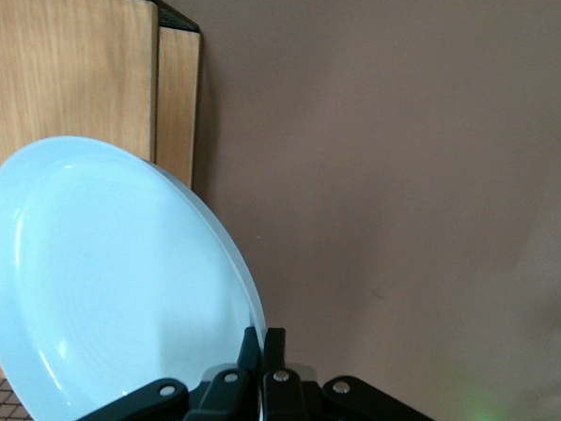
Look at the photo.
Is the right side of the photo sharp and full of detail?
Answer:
No, it is mostly a plain, soft brownish area with little detail.
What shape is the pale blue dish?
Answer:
Round, with a curved rim
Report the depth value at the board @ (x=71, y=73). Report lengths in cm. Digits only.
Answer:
22
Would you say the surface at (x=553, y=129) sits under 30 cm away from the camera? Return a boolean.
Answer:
False
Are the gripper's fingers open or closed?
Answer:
They are nearly closed, with the dish's rim between them.
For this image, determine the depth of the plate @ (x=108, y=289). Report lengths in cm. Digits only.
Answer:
19
